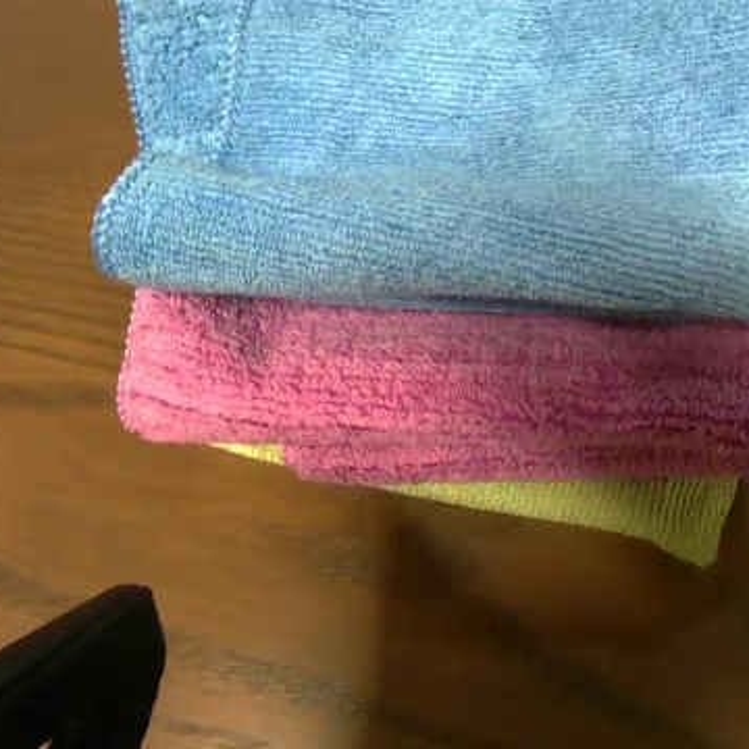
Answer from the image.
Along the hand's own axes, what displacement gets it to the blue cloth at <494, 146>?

0.8cm right / 5.3cm up / 8.0cm forward

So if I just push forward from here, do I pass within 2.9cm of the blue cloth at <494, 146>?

no

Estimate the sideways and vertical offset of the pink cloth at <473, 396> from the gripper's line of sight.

0.4cm right / 0.5cm up

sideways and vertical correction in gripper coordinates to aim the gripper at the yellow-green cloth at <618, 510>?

4.0cm right / 3.1cm down

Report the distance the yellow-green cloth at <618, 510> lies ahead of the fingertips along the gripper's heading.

about 6.4cm

